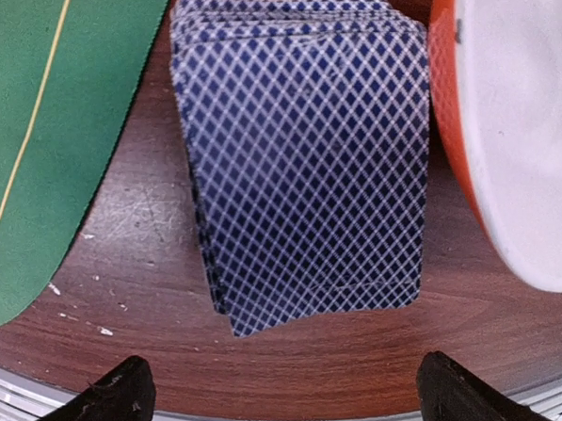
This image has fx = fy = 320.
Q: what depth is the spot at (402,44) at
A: 68 millimetres.
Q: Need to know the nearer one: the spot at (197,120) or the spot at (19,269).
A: The spot at (197,120).
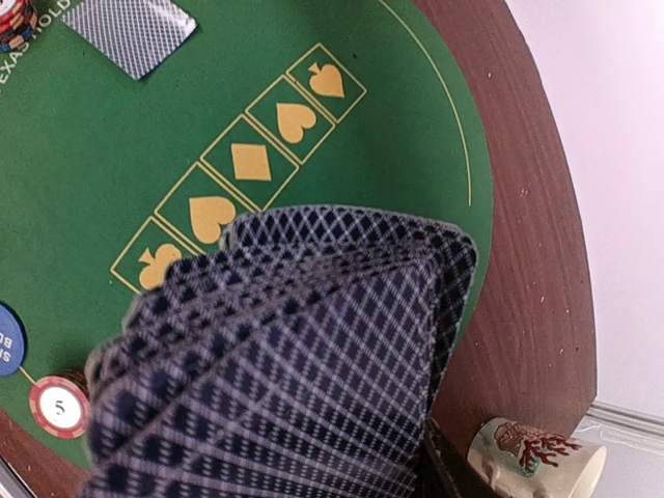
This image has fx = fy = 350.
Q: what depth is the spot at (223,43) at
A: 213 millimetres.
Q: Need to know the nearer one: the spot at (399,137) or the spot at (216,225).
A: The spot at (216,225).
